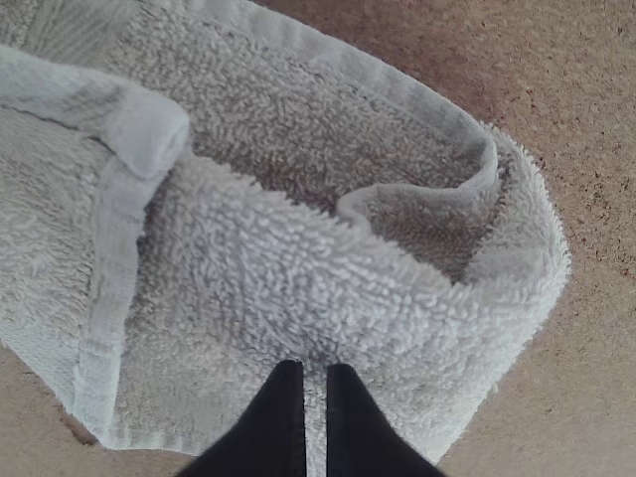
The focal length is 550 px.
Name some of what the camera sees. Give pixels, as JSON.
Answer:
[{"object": "towel", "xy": [249, 288]}]

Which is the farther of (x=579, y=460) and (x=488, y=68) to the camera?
(x=579, y=460)

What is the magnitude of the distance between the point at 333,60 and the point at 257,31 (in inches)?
0.78

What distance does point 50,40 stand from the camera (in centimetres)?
12.0

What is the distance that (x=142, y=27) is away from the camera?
0.401ft

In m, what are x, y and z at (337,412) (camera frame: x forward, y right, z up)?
(0.070, 0.002, -0.022)

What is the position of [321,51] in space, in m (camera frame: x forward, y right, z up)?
(0.123, -0.001, 0.048)

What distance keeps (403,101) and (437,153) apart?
0.59 inches

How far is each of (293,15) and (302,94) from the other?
0.02m

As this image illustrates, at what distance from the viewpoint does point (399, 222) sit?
0.419ft

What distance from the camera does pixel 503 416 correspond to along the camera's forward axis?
0.18 meters

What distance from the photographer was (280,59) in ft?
0.41

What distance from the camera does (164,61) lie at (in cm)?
12.6

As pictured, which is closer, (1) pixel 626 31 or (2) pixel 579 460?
(1) pixel 626 31

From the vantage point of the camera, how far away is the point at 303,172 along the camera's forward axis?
136mm

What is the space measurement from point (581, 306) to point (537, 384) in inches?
1.27

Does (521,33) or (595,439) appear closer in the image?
(521,33)

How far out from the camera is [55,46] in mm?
121
